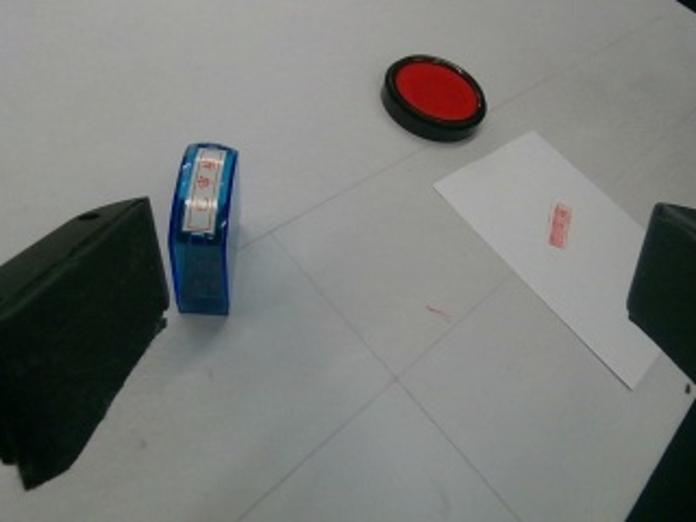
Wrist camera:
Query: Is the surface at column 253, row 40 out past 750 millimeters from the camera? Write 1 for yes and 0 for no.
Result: 0
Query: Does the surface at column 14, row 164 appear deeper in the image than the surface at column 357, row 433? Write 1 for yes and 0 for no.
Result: 1
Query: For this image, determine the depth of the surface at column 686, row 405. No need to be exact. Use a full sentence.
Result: The camera is separated from the surface at column 686, row 405 by 232 millimeters.
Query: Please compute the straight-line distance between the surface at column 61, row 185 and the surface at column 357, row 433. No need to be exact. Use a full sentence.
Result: As the crow flies, the surface at column 61, row 185 to the surface at column 357, row 433 is 173 millimeters.
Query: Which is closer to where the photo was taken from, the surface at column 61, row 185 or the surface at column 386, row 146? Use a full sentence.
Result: Comparing how far the surface at column 61, row 185 and the surface at column 386, row 146 are from the camera, the nearer is the surface at column 61, row 185.
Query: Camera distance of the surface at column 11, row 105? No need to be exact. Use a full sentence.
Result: The surface at column 11, row 105 is at a depth of 239 millimeters.
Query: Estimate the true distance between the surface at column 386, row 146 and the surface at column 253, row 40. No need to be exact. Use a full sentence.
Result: The segment joining the surface at column 386, row 146 and the surface at column 253, row 40 has a length of 115 millimeters.
